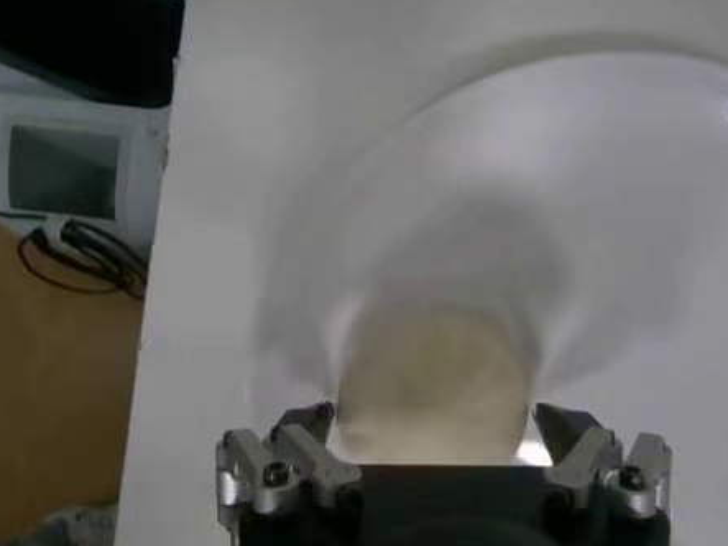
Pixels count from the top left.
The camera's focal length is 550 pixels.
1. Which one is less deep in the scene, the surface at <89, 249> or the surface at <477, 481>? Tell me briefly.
the surface at <477, 481>
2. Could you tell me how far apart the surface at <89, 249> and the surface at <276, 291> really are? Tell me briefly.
Looks like 71.7 centimetres.
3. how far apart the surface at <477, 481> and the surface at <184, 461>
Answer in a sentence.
The distance is about 16.0 centimetres.
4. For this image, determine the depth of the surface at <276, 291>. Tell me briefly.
23.7 centimetres, roughly.
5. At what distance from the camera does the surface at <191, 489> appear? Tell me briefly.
Maybe 25.9 centimetres.
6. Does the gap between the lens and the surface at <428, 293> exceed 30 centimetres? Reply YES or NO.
NO.
